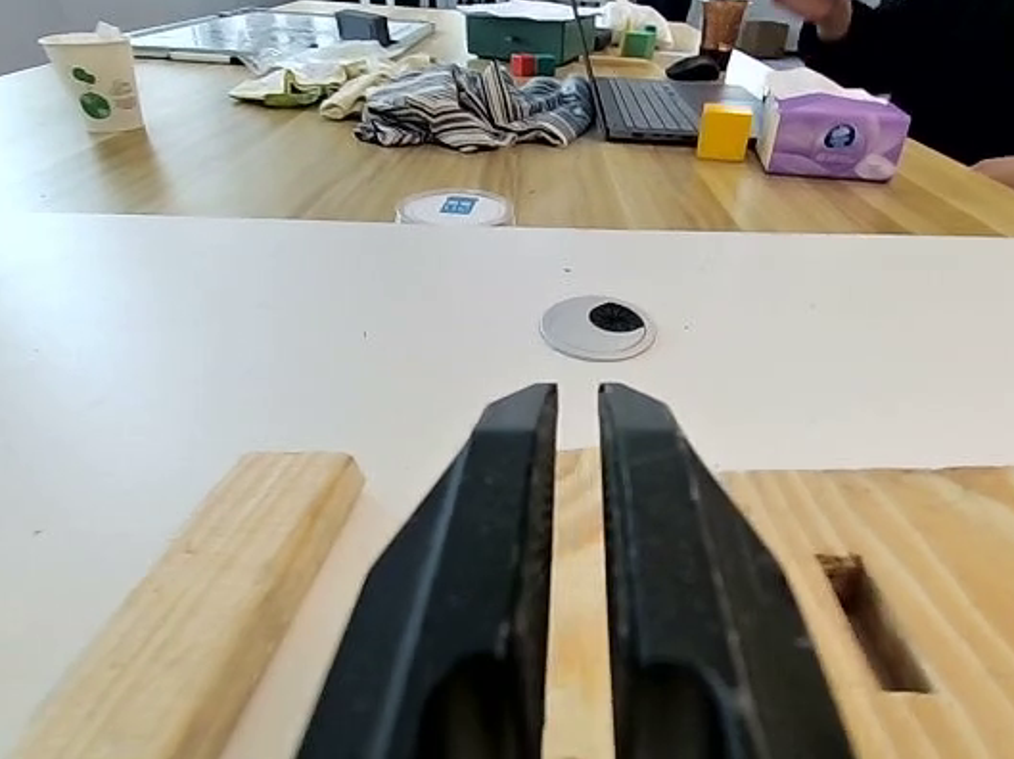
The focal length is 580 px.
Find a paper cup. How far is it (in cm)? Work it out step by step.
Location: (94, 66)
Endpoints: (84, 33), (98, 131)
Apparent size = sqrt((98 - 84)^2 + (131 - 33)^2) = 99 px
Physical size ≈ 8.8 cm
Depth = focal length * physical size / apparent size = 580 * 8.8 / 99 = 51.6 cm
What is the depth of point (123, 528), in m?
0.184
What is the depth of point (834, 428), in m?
0.241
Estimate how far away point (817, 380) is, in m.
0.268
